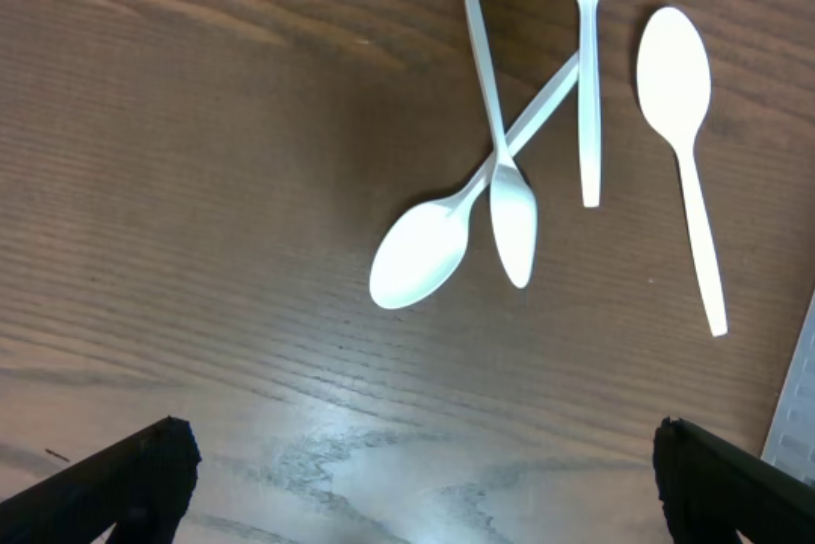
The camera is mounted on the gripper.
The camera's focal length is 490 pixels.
To bring the tool in line with the spoon at (673,58), nudge it right.
Only counting the approach direction, the spoon at (673,58) is forward of the fingertip plane by 19.4 cm.
To point straight at the spoon at (673,58), the robot's hand shifts in its camera picture up.
